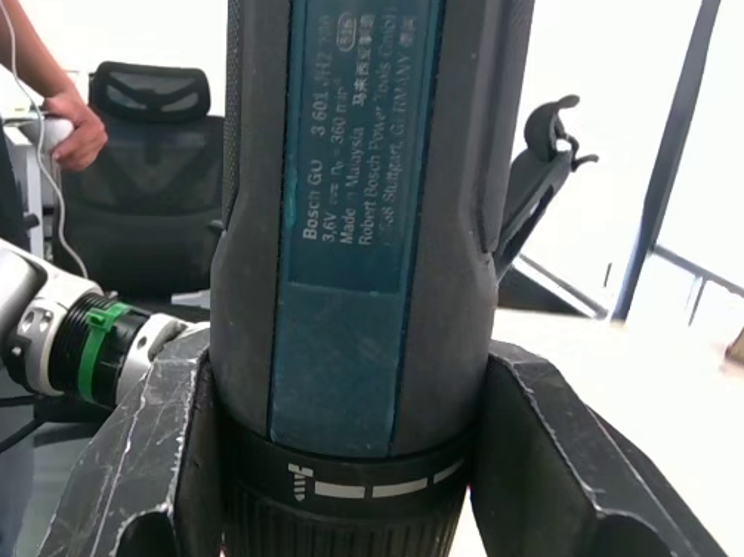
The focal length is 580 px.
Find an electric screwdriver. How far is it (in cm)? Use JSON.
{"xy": [376, 58], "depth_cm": 5.9}
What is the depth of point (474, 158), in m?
0.063
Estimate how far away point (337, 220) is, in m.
0.063
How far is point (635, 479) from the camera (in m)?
0.061
